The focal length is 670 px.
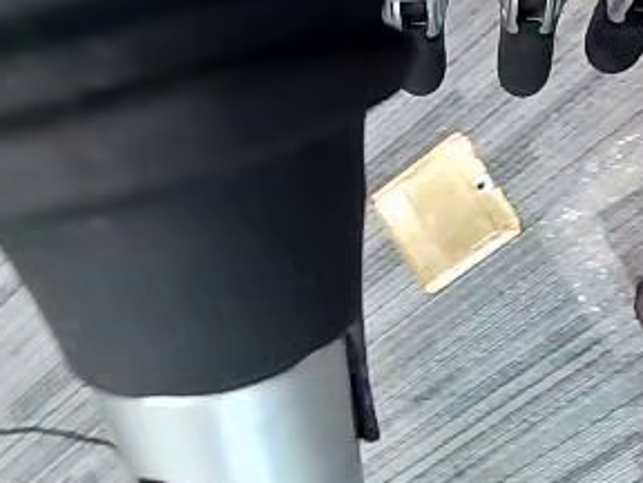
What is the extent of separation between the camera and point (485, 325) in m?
0.59

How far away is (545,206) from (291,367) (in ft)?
1.76

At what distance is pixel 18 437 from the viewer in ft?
2.72

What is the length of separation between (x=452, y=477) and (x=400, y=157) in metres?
0.30

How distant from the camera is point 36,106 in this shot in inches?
2.10

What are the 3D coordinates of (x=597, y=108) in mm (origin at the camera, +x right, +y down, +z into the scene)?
(229, -112, 543)

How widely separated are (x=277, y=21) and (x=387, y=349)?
1.952 feet

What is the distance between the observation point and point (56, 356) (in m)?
0.81

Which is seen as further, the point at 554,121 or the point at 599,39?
the point at 554,121

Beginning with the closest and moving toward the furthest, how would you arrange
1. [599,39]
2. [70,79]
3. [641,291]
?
[70,79] → [599,39] → [641,291]

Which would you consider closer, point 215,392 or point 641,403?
point 215,392

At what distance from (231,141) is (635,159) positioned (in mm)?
547

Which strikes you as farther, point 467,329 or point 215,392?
point 467,329

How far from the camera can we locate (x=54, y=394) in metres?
0.81

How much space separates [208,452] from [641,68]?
0.56m

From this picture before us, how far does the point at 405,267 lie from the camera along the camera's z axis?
62.5 cm

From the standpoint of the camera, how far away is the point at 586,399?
1.801 ft

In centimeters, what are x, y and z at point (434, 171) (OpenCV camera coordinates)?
(10.2, -6.5, 61.2)

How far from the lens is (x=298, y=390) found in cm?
6.6

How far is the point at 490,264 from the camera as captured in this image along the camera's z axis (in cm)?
58.8

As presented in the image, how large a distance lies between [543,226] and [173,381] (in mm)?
543

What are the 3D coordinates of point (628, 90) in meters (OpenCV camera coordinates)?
(0.251, -0.125, 0.532)

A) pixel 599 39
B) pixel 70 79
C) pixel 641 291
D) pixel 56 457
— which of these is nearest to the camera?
pixel 70 79
